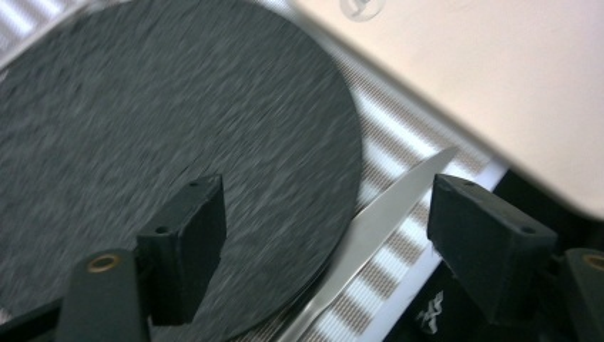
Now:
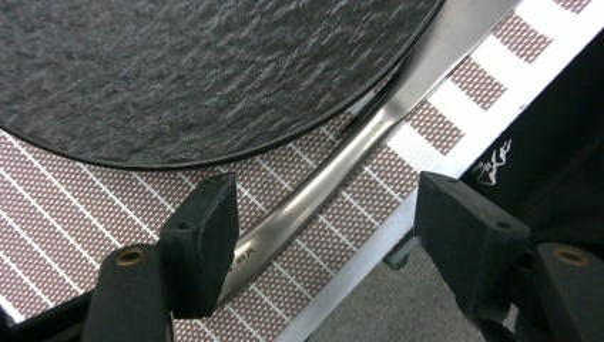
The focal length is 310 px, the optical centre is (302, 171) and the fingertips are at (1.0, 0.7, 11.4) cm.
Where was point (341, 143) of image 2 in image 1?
[281, 327]
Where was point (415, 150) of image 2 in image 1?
[336, 333]
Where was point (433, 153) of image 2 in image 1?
[351, 334]
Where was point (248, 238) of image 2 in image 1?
out of view
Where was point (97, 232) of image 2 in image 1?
out of view
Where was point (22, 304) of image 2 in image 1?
out of view
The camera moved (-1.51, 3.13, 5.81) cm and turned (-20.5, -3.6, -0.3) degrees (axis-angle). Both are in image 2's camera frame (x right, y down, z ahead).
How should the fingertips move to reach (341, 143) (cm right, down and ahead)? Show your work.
Match in image 1: (281, 327)
Lens distortion: small
Without the rotation = (281, 327) rotated by (20.5, 3.6, 0.3) degrees = (301, 204)
Disparity in y = 204 - 143 = 61 px
Pixels from centre = 204 - 171 = 33 px
Depth = (focal length * move down - pixels from centre * move ahead) / disparity = (310 * 3.13 - 33 * 5.81) / 61 = (970.3 - 191.73) / 61 = 778.57 / 61 = 12.8 cm
Right of the camera = (x - centre x) * depth / focal length = (341 - 302) * 12.8 / 310 = 1.6 cm
Down from the camera = (y - centre y) * depth / focal length = (143 - 171) * 12.8 / 310 = -1.2 cm
From the fingertips = (right, down, depth) - fingertips = (1.6, -1.2, 12.8) - (1.0, 0.7, 11.4) = (0.6, -1.9, 1.4) cm
Between the fingers? no
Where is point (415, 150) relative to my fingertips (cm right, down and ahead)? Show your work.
Match in image 1: (336, 333)
Lens distortion: small
Without the rotation = (336, 333) rotated by (20.5, 3.6, 0.3) degrees = (351, 210)
Disparity in x = 351 - 415 = -64 px
Pixels from centre = 351 - 302 = 49 px
Depth = (focal length * move right - pixels from centre * move ahead) / disparity = (310 * (-1.51) - 49 * 5.81) / (-64) = (-468.1 - 284.69) / (-64) = -752.79 / (-64) = 11.8 cm
Right of the camera = (x - centre x) * depth / focal length = (415 - 302) * 11.8 / 310 = 4.3 cm
Down from the camera = (y - centre y) * depth / focal length = (150 - 171) * 11.8 / 310 = -0.8 cm
From the fingertips = (right, down, depth) - fingertips = (4.3, -0.8, 11.8) - (1.0, 0.7, 11.4) = (3.3, -1.5, 0.4) cm
Between the fingers? maybe
